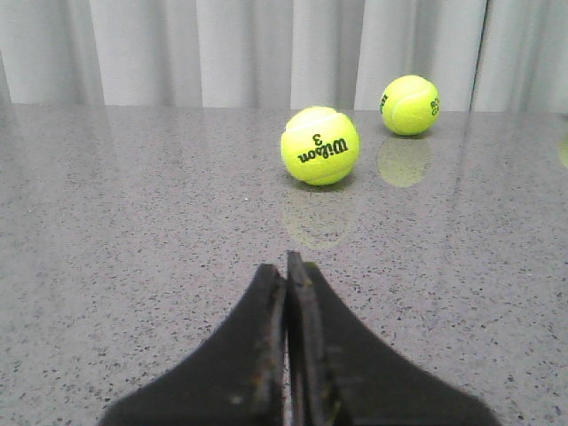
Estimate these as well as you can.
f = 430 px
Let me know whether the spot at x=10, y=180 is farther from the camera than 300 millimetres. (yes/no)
yes
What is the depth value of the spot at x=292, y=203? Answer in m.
0.346 metres
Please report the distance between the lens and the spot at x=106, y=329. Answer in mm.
219 millimetres
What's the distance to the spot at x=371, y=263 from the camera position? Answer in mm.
269 millimetres
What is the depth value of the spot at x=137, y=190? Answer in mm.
374 millimetres
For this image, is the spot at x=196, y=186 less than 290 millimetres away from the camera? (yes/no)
no
